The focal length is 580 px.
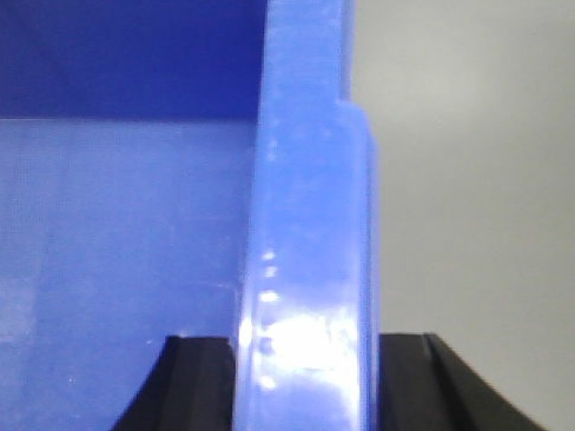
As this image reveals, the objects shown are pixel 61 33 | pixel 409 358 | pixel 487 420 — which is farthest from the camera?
pixel 61 33

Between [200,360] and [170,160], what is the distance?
22.2 cm

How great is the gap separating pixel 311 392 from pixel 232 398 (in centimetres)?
1.2

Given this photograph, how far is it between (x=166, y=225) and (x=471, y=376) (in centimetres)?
22.1

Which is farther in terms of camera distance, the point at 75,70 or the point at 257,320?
the point at 75,70

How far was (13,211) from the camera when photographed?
1.001ft

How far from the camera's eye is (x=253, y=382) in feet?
0.292

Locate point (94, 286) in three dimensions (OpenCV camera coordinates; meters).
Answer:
(-0.089, 0.033, 0.272)

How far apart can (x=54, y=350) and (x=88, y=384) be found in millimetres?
22

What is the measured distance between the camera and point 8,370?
0.876 feet

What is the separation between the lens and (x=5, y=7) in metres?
0.243

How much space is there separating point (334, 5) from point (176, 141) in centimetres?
22.4

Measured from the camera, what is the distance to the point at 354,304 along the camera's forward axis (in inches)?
3.74

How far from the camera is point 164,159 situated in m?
0.308

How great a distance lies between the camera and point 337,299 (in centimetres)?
9.5

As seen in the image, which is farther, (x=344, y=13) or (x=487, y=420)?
(x=344, y=13)

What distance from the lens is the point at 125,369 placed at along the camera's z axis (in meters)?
0.274

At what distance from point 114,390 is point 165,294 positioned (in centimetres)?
4.9

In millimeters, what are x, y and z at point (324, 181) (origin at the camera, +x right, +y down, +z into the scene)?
(7, -6, 104)

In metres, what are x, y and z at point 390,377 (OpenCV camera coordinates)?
(0.017, 0.027, 0.096)

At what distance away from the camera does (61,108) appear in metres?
0.289

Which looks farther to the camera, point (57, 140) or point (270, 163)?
point (57, 140)

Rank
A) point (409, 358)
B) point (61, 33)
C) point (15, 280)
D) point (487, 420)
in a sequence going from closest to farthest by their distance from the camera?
point (487, 420), point (409, 358), point (61, 33), point (15, 280)
